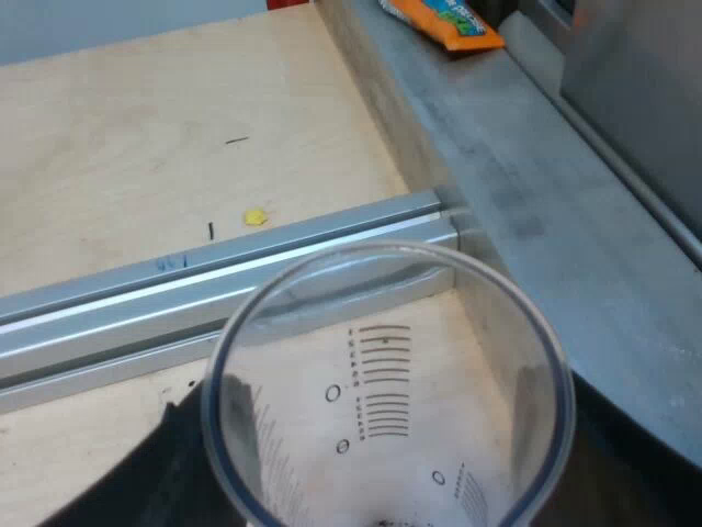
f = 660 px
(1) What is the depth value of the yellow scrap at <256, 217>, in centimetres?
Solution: 30 cm.
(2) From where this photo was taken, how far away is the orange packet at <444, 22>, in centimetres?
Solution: 28 cm.
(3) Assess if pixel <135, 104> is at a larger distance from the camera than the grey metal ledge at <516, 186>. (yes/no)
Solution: Yes.
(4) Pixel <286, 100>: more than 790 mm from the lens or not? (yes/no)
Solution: No.
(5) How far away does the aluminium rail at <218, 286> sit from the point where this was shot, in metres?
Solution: 0.24 m.
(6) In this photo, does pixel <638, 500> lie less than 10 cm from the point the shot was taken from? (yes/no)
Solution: Yes.
